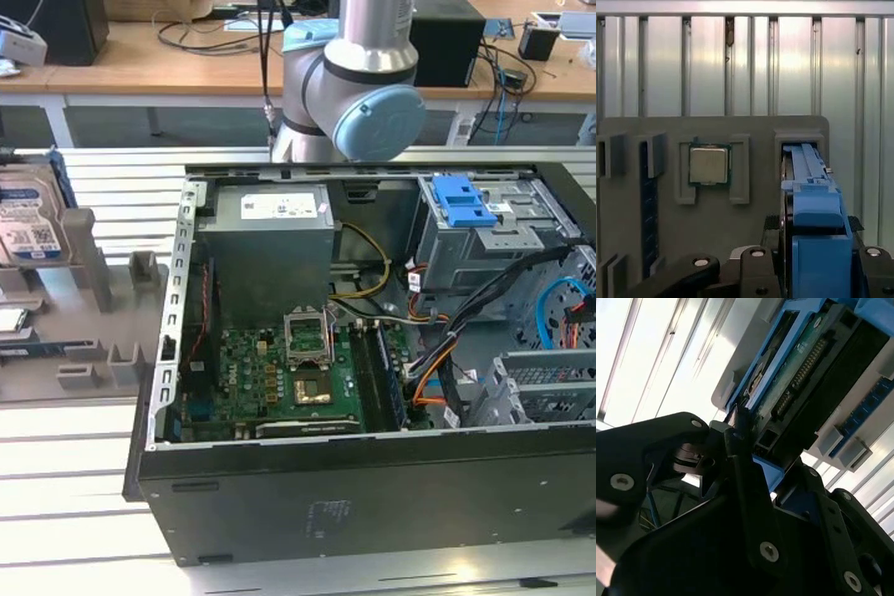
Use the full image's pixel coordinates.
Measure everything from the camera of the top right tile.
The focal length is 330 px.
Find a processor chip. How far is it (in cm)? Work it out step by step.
Location: (709, 166)
Edge pixels: (709, 145), (709, 184)
Span in the image = 184 - 145 = 39 px
Physical span: about 3.4 cm
Distance from the camera = focal length * physical span / span in the image = 330 * 3.4 / 39 = 28.8 cm
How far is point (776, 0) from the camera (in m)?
0.301
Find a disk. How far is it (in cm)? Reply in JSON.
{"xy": [810, 203], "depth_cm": 12.5}
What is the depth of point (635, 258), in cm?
29.4
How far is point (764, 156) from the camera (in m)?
0.293
